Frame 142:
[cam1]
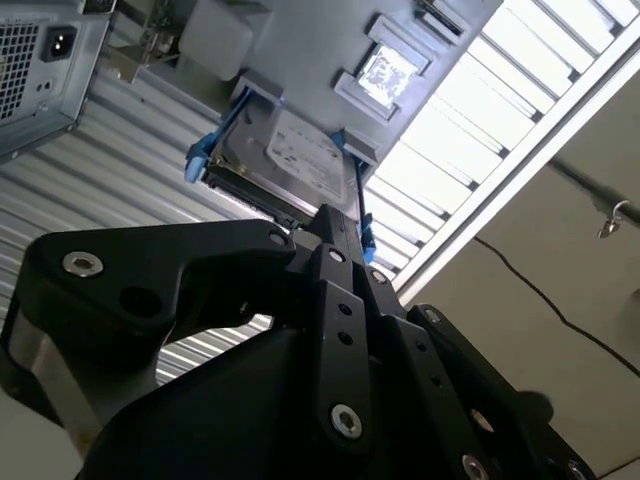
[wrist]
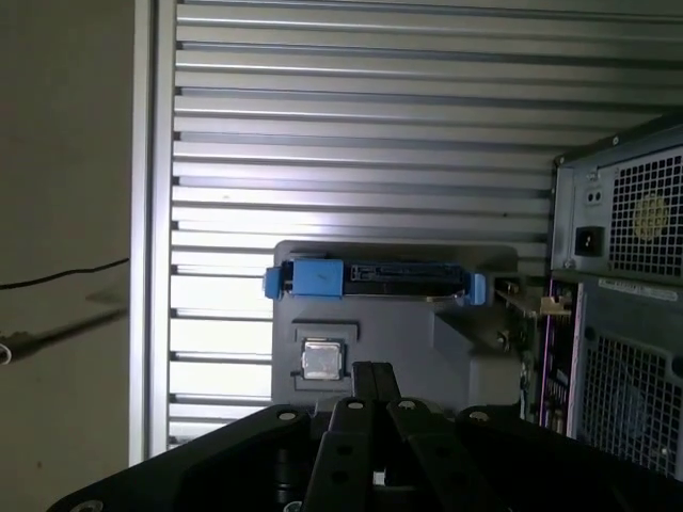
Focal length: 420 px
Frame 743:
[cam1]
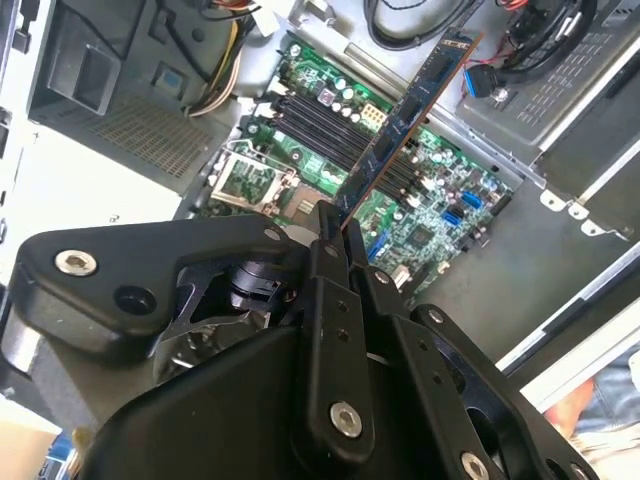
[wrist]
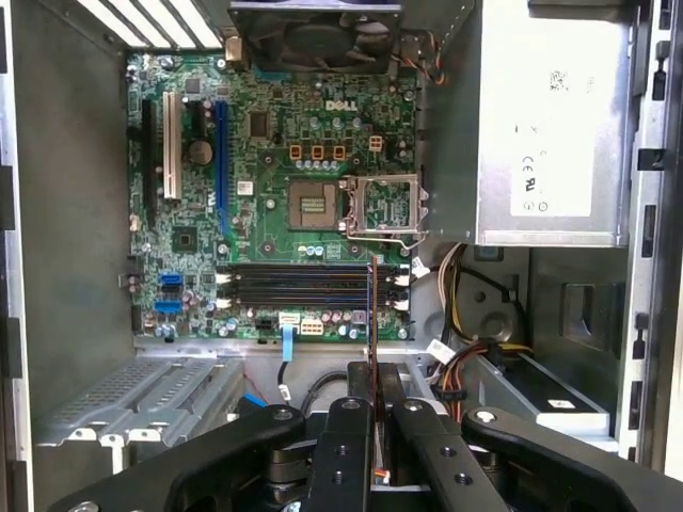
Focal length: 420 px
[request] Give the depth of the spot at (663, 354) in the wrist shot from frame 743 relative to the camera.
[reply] 214 mm
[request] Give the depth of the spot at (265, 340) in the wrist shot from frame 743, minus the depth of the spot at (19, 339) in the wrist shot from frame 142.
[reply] -106 mm
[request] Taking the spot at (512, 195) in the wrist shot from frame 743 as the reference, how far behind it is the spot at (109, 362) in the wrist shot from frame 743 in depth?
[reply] 118 mm
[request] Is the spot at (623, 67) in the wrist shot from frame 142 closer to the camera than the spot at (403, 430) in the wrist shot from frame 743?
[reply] No
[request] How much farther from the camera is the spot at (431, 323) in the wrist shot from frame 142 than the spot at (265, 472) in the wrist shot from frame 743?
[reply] 270 mm
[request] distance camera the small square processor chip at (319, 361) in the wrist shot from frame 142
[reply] 364 mm
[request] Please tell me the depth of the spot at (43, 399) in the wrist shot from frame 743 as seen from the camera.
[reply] 261 mm
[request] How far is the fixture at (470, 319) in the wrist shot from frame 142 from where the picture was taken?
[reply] 374 mm
